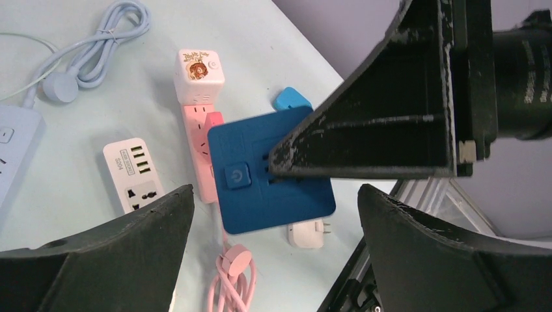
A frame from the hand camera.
> Say how far point (538, 168) is from point (190, 108). In m, please.
0.663
> ok so point (118, 163) and point (448, 172), which one is further away from the camera in this shot
point (118, 163)
> Find the depth of point (151, 101). In m, please.
0.419
> Can you tell how much farther the camera is from point (538, 168) than from point (337, 292)? In m, please.
0.115
> How far does point (151, 101) sit from point (118, 163)? In m, please.
0.122
> What depth does the camera see point (190, 108) at? In m, please.
0.410
